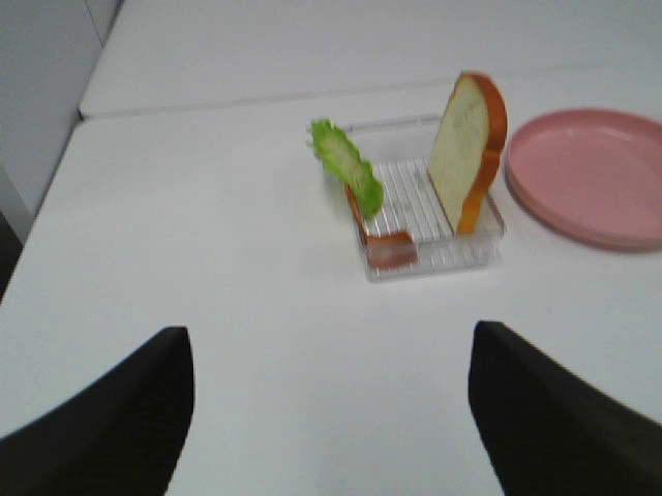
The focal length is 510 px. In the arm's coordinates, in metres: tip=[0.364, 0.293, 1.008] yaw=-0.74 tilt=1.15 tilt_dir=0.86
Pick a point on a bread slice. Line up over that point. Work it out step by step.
Bread slice: at (465, 159)
Spot straight below the gripper: below the picture
Error right in the picture ~ 0.125 m
Error up in the picture ~ 0.326 m
Picture right, in the arm's axes = (cos(yaw), sin(yaw)) = (cos(-0.74), sin(-0.74)) = (0.738, -0.674)
Picture up, in the arm's axes = (-sin(yaw), cos(yaw)) = (0.674, 0.738)
Move = error right * picture right + error up * picture up = 0.125 * (0.738, -0.674) + 0.326 * (0.674, 0.738) = (0.312, 0.156) m
Target = tip + move = (0.364, 0.293) + (0.312, 0.156) = (0.676, 0.449) m
Distance to move = sqrt(0.312**2 + 0.156**2) = 0.349 m
Lined up before moving (within 0.02 m)? 0.349 >= 0.02, so no
